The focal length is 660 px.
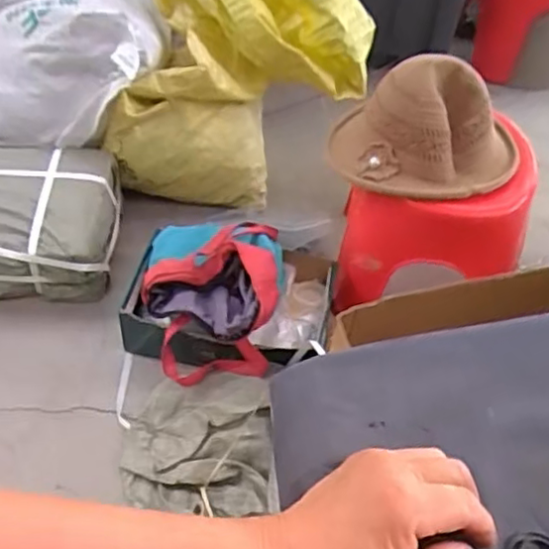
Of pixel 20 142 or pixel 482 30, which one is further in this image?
pixel 482 30

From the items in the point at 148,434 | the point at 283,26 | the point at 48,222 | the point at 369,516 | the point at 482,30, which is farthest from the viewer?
the point at 482,30

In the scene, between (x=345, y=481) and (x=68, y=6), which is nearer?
(x=345, y=481)

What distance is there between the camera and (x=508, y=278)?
88.9 cm

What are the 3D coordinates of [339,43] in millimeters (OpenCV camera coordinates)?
(118, -418, 1196)

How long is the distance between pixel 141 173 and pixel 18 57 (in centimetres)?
27.0

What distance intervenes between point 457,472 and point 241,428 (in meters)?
0.58

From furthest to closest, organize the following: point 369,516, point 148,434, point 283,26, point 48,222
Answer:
1. point 283,26
2. point 48,222
3. point 148,434
4. point 369,516

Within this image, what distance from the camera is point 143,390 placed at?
3.223 feet

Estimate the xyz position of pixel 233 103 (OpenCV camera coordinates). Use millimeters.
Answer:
(-76, -317, 1229)

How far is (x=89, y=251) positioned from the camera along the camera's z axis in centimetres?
103.1

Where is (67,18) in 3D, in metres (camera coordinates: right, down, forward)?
(-0.335, -0.416, 1.082)

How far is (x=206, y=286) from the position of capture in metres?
0.99

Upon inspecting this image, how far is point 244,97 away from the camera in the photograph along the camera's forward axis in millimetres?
1238

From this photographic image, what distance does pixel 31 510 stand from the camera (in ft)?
1.14

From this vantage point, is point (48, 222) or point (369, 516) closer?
point (369, 516)

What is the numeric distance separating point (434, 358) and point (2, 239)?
0.77 metres

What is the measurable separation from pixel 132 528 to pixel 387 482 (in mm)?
137

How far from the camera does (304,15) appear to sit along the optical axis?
47.69 inches

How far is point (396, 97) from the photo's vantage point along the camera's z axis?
3.133 feet

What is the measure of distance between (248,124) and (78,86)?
31.6 cm

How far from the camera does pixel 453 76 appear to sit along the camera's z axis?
36.68 inches

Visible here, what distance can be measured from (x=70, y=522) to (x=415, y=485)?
0.18 meters
